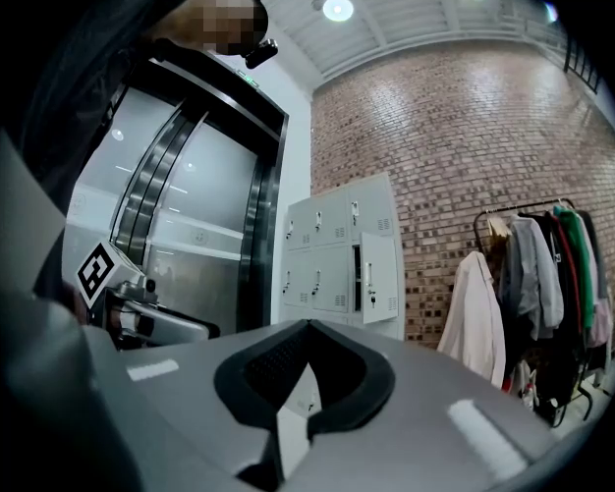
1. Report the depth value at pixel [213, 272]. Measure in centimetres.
99.5
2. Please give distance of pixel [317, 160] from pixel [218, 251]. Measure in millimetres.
1710
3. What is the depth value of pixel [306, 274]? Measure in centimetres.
108.3
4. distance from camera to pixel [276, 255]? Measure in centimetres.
124.5
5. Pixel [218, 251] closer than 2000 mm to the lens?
Yes.
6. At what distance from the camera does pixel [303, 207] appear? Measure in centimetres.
125.5
